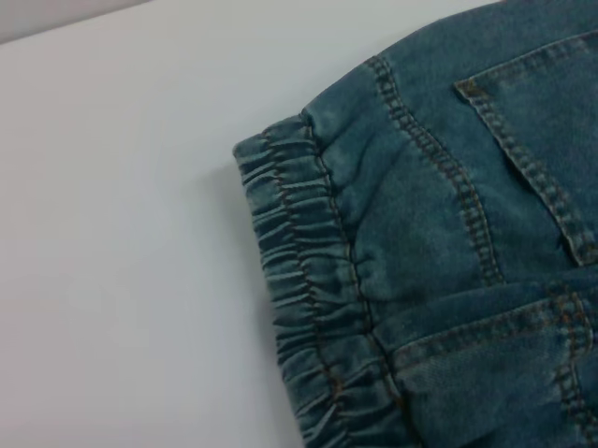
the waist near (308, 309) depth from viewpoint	23.9 cm
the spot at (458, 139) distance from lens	27.7 cm
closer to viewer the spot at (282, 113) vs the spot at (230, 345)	the spot at (230, 345)
